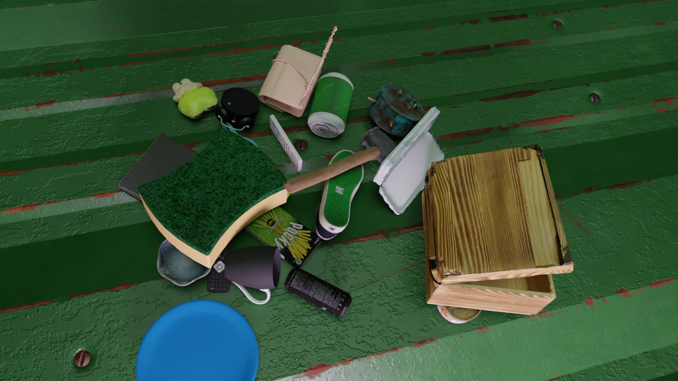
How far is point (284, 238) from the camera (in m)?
1.028
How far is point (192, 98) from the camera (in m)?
1.116
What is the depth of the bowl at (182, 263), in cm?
98.1
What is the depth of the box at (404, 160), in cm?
108.2
